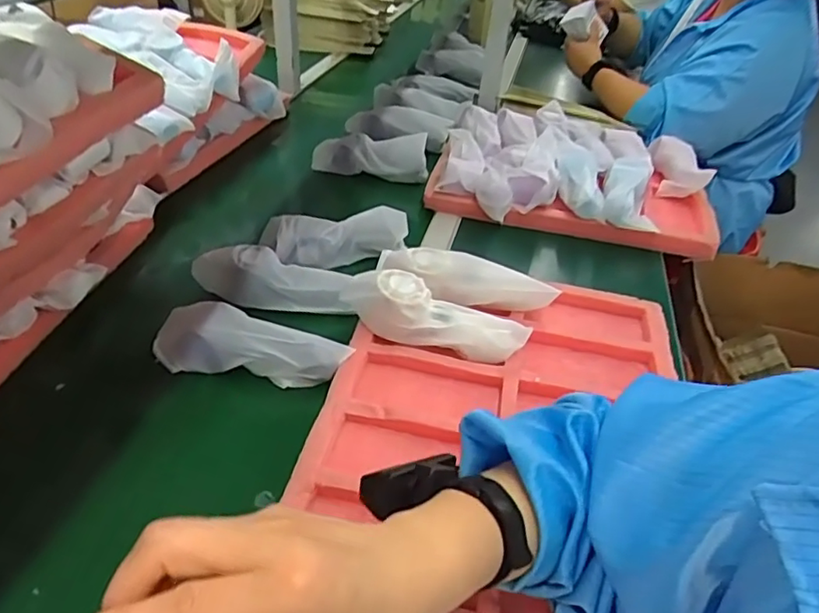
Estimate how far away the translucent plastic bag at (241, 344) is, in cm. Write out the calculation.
Opposite edges: (158, 330), (348, 357)
Physical size ~ 19.5 cm
Apparent size = sqrt((348 - 158)**2 + (357 - 330)**2) = 192 px
Focal length ~ 580 px
Depth = focal length * physical size / apparent size = 580 * 19.5 / 192 = 58.9 cm
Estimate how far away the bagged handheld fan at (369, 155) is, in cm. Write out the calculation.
Opposite edges: (312, 158), (426, 158)
Physical size ~ 18.9 cm
Apparent size = 426 - 312 = 114 px
Depth = focal length * physical size / apparent size = 580 * 18.9 / 114 = 96.2 cm
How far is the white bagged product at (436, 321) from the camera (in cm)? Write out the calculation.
Opposite edges: (348, 284), (509, 358)
Physical size ~ 18.4 cm
Apparent size = sqrt((509 - 348)**2 + (358 - 284)**2) = 177 px
Depth = focal length * physical size / apparent size = 580 * 18.4 / 177 = 60.3 cm
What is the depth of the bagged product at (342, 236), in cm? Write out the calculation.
Opposite edges: (258, 243), (408, 229)
Physical size ~ 19.3 cm
Apparent size = sqrt((408 - 258)**2 + (243 - 229)**2) = 151 px
Depth = focal length * physical size / apparent size = 580 * 19.3 / 151 = 74.1 cm
